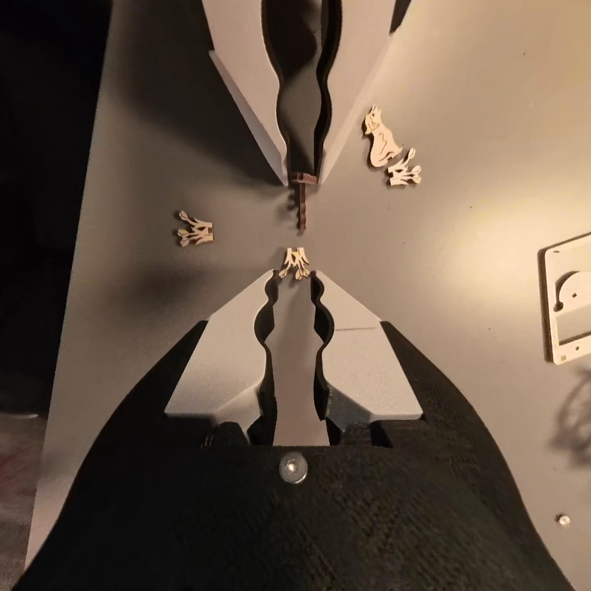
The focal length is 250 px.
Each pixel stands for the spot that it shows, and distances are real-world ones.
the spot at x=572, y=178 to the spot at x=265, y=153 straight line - 8 in
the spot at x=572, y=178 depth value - 6 in
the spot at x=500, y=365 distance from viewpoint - 7 in
